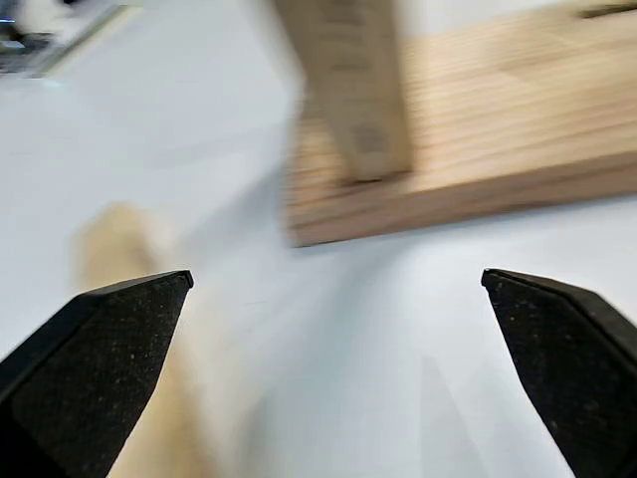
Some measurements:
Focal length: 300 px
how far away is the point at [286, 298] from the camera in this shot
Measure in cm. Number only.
15.8
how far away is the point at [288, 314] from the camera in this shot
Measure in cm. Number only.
15.3
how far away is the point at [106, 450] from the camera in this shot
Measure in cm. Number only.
6.3
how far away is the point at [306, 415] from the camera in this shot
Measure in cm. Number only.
12.5
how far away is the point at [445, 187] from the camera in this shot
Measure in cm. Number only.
14.1
